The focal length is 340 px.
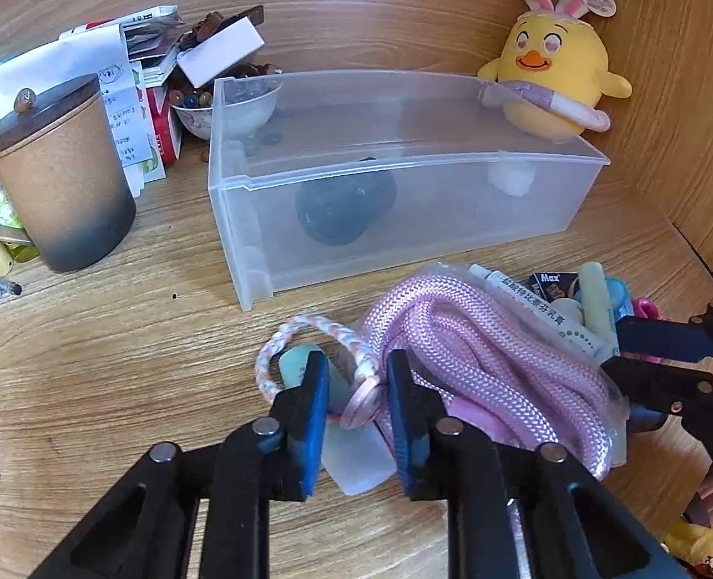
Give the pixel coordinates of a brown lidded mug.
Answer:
[54, 178]

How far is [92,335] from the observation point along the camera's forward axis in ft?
0.499

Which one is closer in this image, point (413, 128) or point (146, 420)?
point (146, 420)

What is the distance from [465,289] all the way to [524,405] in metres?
0.057

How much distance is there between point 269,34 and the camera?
277 mm

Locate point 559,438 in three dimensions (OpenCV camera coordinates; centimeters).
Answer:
(7.3, 5.5, 9.9)

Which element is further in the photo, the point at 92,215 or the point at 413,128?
the point at 413,128

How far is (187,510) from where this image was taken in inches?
2.27

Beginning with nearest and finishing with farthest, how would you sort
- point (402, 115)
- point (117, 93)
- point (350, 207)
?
point (350, 207) < point (117, 93) < point (402, 115)

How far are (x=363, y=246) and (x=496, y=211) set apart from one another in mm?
86

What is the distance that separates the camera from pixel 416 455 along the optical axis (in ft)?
0.239

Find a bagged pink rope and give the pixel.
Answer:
(481, 361)

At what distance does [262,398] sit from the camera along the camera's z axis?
5.70 inches

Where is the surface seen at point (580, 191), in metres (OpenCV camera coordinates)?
(0.165, -0.071, 0.204)

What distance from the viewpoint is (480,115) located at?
302 millimetres

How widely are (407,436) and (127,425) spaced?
134mm

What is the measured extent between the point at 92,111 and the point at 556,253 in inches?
12.89

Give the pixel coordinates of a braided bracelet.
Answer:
(303,345)

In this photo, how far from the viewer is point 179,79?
0.232m

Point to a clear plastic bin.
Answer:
(525, 206)

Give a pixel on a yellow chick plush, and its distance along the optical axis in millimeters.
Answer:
(553, 73), 278 millimeters

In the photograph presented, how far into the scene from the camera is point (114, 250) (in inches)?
7.65
